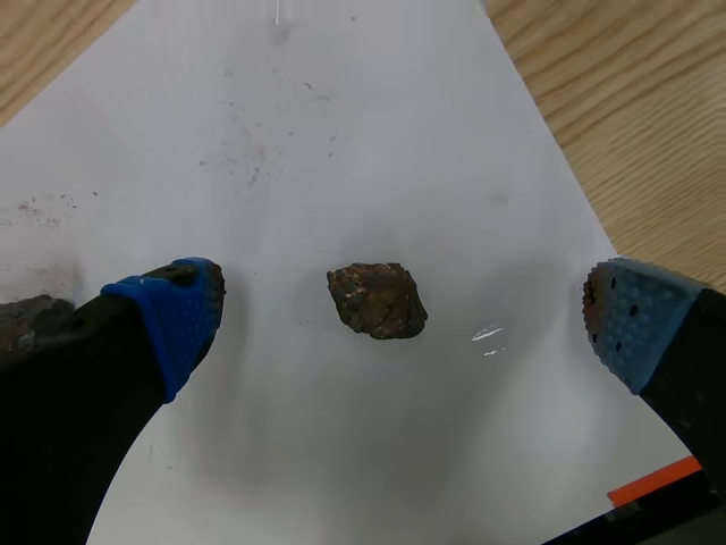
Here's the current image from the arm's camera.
What gripper opening do I need for the small brown rock at 377,300 (millimeters)?
Answer: 22
